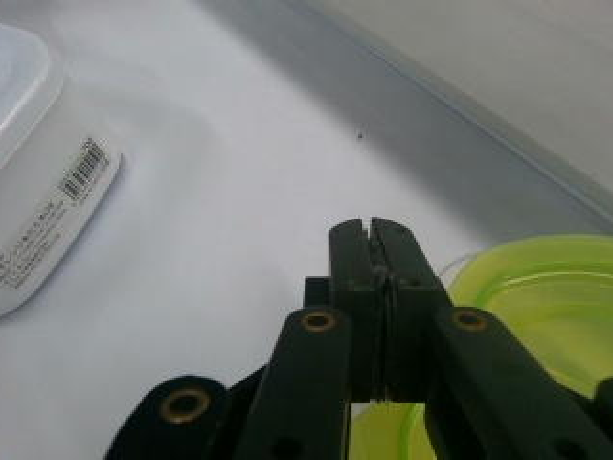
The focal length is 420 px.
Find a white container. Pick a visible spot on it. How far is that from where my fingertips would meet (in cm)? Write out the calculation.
Where the fingertips would meet: pixel (363, 254), depth ≈ 11.2 cm
White container: pixel (22, 154), depth ≈ 14.8 cm
Forward = object depth - fingertip depth = 14.8 - 11.2 = 3.6 cm
Right of the fingertips ≈ -11.9 cm
Down from the fingertips ≈ -3.3 cm
Total distance = sqrt(forward^2 + right^2 + down^2) = sqrt(3.6^2 + (-11.9)^2 + (-3.3)^2) = 12.9 cm
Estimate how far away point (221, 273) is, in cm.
17.8
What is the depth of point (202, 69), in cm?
23.7
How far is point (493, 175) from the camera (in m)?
0.187
